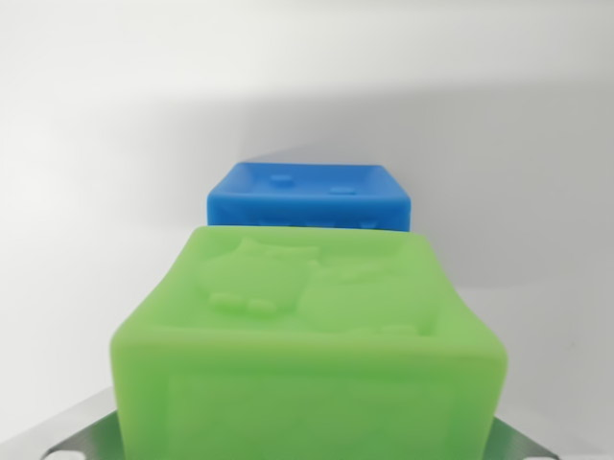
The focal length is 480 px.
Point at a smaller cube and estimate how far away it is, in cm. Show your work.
Pixel: (309, 197)
Edge pixels: (210, 193), (410, 199)
Size in pixels = √((410 - 210)² + (199 - 193)²) = 200 px
Physical size ≈ 5.2 cm
Distance = focal length · physical size / size in pixels = 480 · 5.2 / 200 = 12.5 cm
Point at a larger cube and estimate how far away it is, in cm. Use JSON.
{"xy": [307, 355], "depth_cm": 7.0}
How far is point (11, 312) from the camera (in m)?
0.194
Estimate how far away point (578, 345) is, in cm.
19.5
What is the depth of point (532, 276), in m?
0.187
